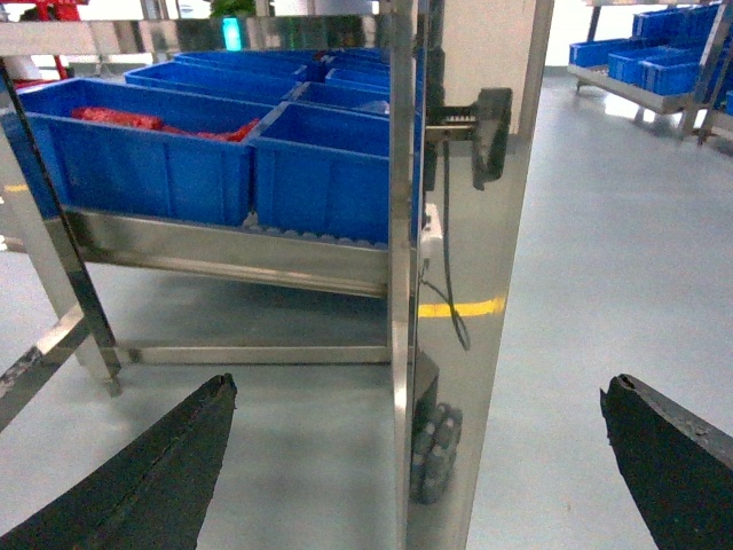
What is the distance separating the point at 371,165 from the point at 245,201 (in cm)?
25.5

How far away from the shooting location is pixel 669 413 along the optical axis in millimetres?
82

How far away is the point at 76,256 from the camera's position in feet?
2.60

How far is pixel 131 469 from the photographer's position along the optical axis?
0.240 feet

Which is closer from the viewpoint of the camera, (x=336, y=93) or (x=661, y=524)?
(x=661, y=524)

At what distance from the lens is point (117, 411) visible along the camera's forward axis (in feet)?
2.90

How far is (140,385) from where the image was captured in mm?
945

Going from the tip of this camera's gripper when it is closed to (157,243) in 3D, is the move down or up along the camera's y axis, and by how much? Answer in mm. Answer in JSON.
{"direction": "up", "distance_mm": 101}

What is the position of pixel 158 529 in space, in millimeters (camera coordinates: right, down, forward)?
(-36, 41, 76)

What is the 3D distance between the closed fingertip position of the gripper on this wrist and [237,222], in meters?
0.85

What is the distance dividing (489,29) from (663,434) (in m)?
0.12

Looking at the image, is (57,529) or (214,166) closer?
(57,529)

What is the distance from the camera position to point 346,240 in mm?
910

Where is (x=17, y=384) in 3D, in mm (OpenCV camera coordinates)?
(-526, 148, 673)

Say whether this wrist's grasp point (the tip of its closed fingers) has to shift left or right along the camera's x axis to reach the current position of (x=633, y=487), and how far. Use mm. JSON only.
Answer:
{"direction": "right", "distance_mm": 43}

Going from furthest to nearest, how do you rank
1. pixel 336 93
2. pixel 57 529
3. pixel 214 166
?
pixel 336 93, pixel 214 166, pixel 57 529

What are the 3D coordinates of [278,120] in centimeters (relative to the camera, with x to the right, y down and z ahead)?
(-20.2, -35.1, 97.5)

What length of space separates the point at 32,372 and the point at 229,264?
355 millimetres

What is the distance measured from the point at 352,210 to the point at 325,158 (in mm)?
114

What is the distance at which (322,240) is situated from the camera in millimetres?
884

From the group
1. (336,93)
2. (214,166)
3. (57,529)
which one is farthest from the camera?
(336,93)

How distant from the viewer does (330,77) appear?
1.66 m

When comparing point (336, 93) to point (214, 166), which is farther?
point (336, 93)

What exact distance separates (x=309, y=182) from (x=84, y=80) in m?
0.65

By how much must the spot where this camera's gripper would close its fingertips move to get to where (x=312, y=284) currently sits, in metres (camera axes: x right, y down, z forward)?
(-0.131, -0.023, 0.809)

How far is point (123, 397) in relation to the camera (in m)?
0.92

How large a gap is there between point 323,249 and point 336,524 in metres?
0.47
